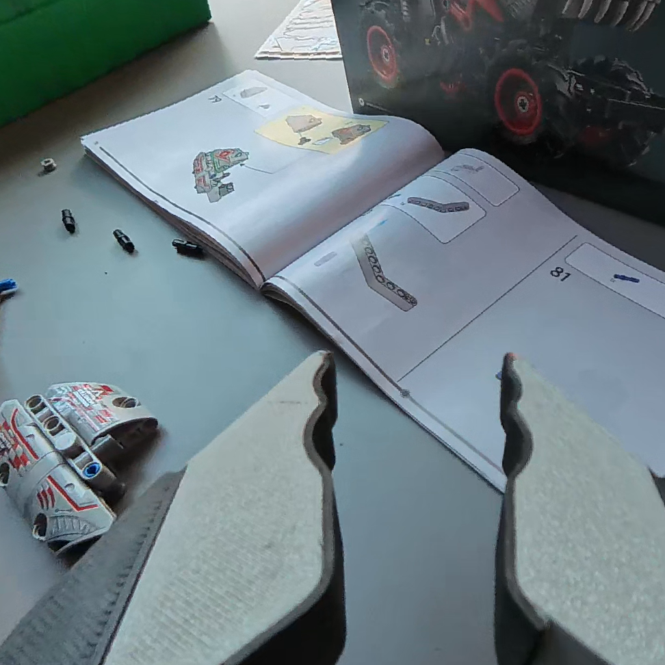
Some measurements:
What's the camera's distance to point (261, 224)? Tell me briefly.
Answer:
From where the picture was taken, point (261, 224) is about 28.0 centimetres away.
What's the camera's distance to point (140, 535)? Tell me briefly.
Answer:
From where the picture was taken, point (140, 535) is about 8.3 centimetres away.
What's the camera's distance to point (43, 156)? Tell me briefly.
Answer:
From where the picture was taken, point (43, 156) is about 40.8 centimetres away.
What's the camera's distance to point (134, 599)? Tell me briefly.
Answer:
From where the picture was taken, point (134, 599) is about 7.2 centimetres away.
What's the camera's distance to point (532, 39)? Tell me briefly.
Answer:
From where the picture was taken, point (532, 39) is about 24.2 centimetres away.
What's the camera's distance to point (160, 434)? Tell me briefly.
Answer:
From where the picture was taken, point (160, 434) is about 22.9 centimetres away.
